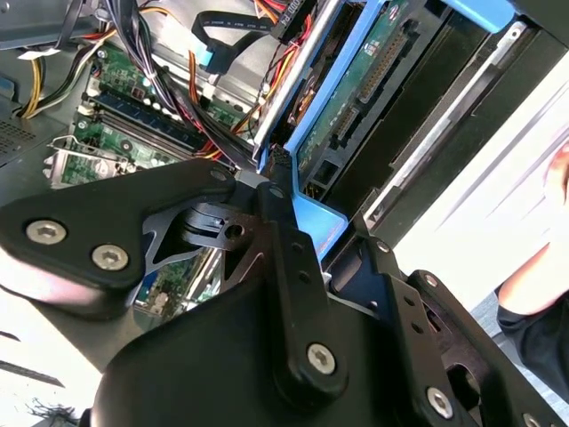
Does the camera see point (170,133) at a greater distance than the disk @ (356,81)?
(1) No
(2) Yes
(2)
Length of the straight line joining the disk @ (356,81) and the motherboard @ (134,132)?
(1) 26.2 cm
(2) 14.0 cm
(1)
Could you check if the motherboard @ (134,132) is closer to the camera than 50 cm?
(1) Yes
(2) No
(1)
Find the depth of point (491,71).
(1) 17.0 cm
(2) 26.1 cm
(1)
